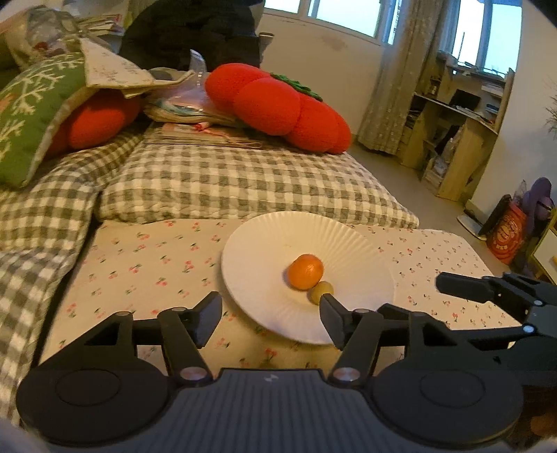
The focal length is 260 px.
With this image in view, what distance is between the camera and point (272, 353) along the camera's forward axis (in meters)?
0.249

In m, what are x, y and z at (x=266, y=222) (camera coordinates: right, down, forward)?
(-0.006, -0.021, 0.355)

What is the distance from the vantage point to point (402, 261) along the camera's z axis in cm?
41.2

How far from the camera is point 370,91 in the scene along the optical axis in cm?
201.3

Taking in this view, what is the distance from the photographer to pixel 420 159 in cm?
209.2

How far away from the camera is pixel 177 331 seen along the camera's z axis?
0.083m

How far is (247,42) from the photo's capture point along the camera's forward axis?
83.1cm

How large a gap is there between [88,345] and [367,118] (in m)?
2.529

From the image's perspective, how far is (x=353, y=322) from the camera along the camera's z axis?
4.01 inches

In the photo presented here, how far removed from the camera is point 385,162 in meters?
2.072

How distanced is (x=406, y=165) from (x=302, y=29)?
1.559 m

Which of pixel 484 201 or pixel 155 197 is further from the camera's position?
pixel 484 201

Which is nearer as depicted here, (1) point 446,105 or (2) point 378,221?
(2) point 378,221

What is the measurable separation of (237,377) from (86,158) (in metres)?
0.480

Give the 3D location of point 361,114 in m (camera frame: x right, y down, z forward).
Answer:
(0.866, -1.181, 2.159)

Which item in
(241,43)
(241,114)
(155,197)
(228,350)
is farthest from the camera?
(241,43)

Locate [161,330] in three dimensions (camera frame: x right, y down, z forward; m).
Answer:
(-0.039, 0.033, 0.083)

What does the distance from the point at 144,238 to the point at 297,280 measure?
0.220 m

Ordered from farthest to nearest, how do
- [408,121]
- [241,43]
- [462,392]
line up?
1. [408,121]
2. [241,43]
3. [462,392]

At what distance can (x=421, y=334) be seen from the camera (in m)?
0.072

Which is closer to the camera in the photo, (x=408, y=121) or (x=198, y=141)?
(x=198, y=141)

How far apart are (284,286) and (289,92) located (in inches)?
14.91

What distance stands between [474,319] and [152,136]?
668 millimetres
